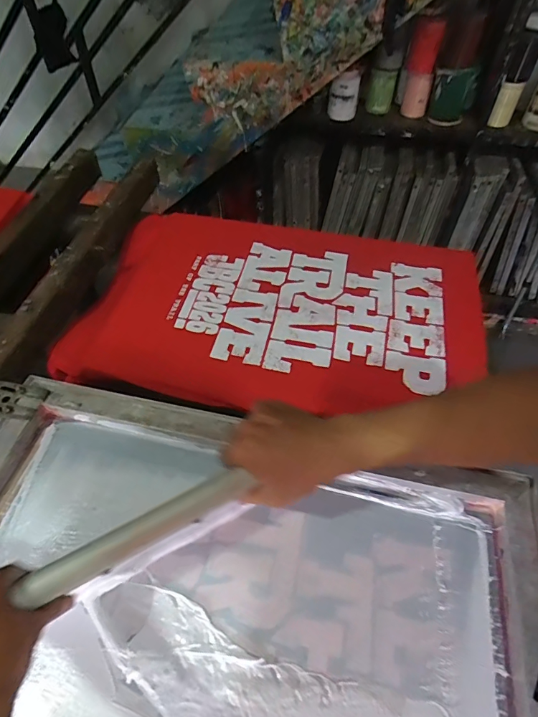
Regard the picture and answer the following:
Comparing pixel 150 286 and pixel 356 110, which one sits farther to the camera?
pixel 356 110

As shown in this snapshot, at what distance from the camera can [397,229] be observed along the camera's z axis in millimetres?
1750

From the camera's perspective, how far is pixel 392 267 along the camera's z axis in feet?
2.48

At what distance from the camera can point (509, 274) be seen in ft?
5.85

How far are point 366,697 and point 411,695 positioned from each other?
0.140ft

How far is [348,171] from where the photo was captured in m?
1.52

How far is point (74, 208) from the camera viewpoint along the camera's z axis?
0.93m

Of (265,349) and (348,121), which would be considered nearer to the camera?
(265,349)

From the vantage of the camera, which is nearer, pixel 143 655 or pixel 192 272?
pixel 143 655

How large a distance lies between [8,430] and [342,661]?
18.78 inches

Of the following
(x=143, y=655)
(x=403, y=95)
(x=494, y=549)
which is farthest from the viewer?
(x=403, y=95)

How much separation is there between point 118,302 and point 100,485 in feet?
1.11

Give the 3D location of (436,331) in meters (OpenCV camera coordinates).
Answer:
(0.268, -0.043, 0.667)

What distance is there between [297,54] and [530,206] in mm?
987

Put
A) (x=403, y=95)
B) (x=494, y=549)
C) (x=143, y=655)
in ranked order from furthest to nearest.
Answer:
(x=403, y=95), (x=494, y=549), (x=143, y=655)

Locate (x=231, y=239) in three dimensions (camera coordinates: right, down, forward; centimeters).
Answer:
(-7.2, -22.6, 79.6)

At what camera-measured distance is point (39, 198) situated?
2.792 feet

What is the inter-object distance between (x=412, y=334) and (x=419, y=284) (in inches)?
4.65

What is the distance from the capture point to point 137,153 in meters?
1.52

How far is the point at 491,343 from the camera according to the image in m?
1.80

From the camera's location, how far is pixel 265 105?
1.27m

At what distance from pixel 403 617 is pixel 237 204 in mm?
1668

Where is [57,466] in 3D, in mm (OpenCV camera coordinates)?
(-272, 139, 538)
